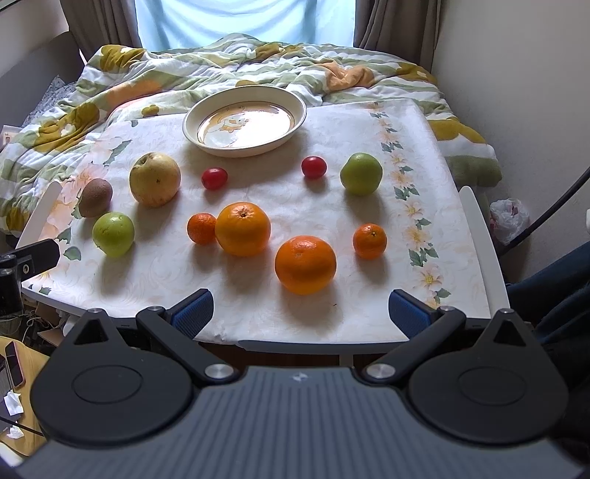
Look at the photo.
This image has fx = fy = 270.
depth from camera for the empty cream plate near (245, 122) 42.1 cm.
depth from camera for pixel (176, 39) 124.7 cm.
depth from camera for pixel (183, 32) 121.9 cm.
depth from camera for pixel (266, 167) 36.7 cm.
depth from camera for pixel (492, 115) 74.2 cm.
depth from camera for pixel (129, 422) 3.5 cm.
